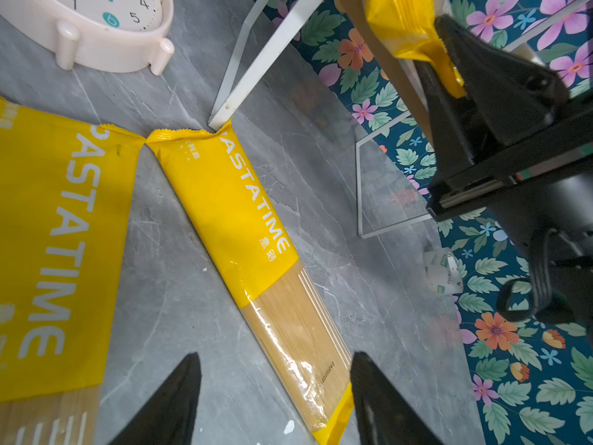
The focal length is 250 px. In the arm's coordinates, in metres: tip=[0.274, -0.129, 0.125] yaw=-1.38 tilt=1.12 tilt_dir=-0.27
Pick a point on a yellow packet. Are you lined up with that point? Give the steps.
Yellow packet: pixel (37, 173)
Spot straight below the gripper: (160, 366)
Offset right in the picture ≈ -0.093 m
Offset up in the picture ≈ 0.086 m
Picture right, in the arm's axes = (cos(yaw), sin(yaw)) = (cos(-1.38), sin(-1.38)) = (0.190, -0.982)
Picture up, in the arm's axes = (-sin(yaw), cos(yaw)) = (0.982, 0.190)
Move = offset right · picture right + offset up · picture up = -0.093 · (0.190, -0.982) + 0.086 · (0.982, 0.190) = (0.067, 0.108) m
Target = tip + move = (0.274, -0.129) + (0.067, 0.108) = (0.341, -0.021) m
Distance to move = √(0.067² + 0.108²) = 0.127 m
Lined up (within 0.02 m)? 0.127 ≥ 0.02, so no
